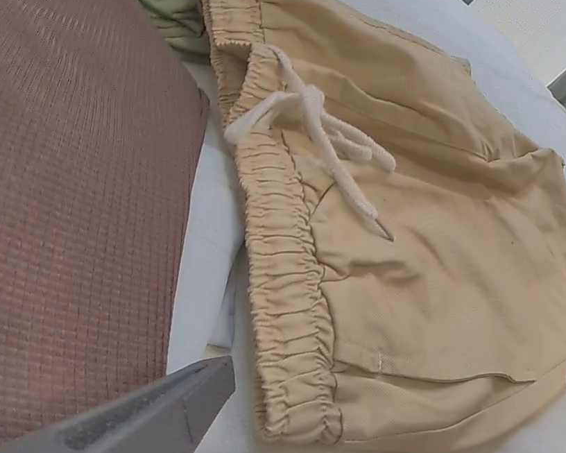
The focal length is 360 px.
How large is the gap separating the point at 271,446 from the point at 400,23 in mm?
505

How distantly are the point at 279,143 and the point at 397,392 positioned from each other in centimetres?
12.4

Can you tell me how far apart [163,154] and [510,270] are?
24.8 centimetres

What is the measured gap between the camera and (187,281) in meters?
0.133

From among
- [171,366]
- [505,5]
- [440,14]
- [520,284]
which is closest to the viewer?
[171,366]

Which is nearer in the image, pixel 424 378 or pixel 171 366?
pixel 171 366

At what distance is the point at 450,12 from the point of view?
2.471 ft

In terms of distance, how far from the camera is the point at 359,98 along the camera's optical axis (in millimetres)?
206

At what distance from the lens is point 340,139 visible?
19.0 cm

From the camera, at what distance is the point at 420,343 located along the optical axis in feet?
0.510

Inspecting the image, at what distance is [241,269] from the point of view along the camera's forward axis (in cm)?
16.4

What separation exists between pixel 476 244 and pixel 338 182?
135 millimetres

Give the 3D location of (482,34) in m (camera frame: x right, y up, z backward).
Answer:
(0.555, 0.563, -0.835)

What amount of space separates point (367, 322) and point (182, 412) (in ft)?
0.287

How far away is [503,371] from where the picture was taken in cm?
16.6

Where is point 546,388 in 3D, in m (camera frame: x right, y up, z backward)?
(0.155, -0.109, -0.175)

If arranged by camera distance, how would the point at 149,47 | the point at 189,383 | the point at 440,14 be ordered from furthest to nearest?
the point at 440,14 → the point at 149,47 → the point at 189,383

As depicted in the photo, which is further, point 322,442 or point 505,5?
point 505,5

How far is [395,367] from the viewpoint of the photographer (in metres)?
0.140

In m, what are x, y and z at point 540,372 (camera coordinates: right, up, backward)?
(0.155, -0.099, -0.182)

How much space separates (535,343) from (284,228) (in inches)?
7.59

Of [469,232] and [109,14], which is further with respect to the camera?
[469,232]

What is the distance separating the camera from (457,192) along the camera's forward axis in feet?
0.843
